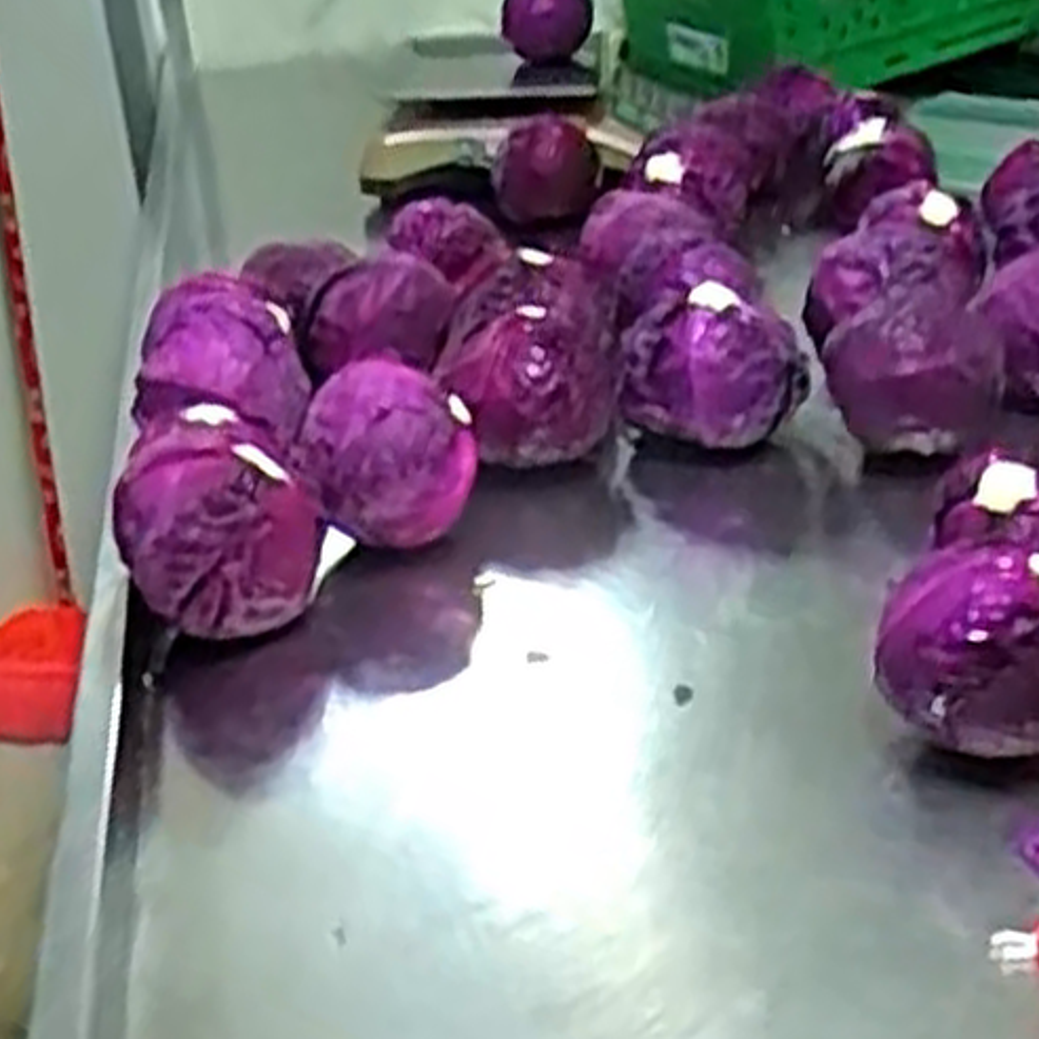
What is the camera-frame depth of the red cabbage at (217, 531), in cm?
89.2
